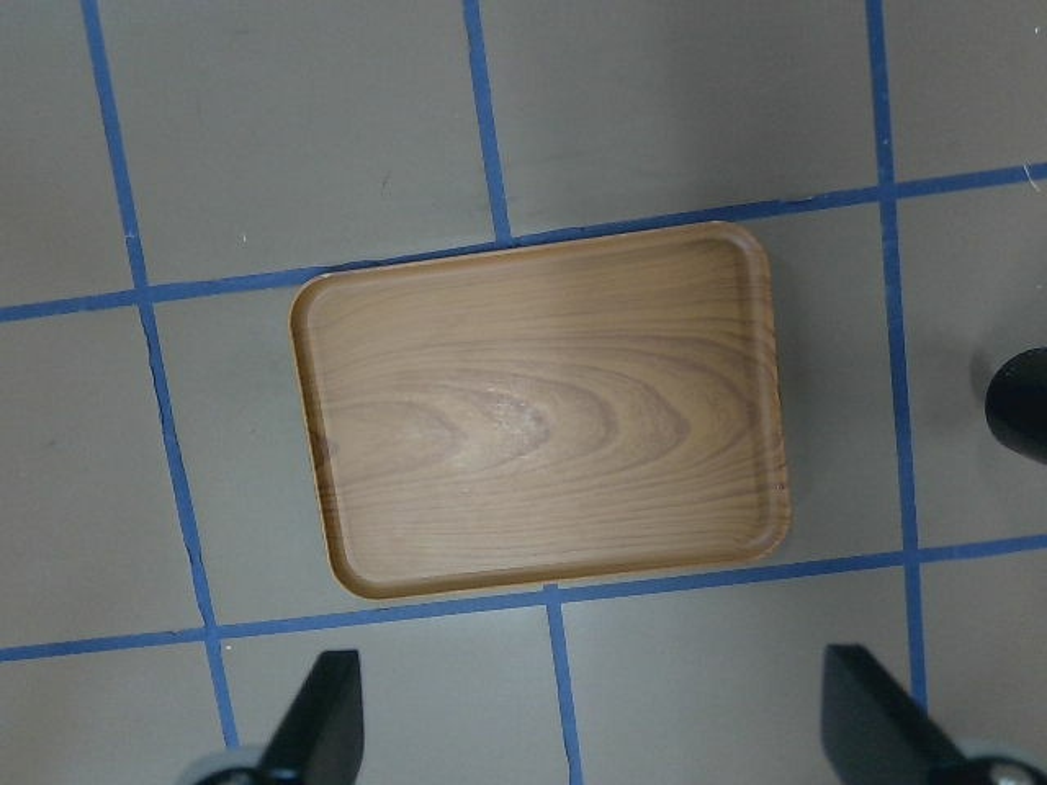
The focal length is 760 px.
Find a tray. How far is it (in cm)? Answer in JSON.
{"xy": [547, 412], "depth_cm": 49.9}
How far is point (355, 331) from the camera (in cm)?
49.5
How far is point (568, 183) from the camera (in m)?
0.480
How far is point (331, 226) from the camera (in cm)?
48.9
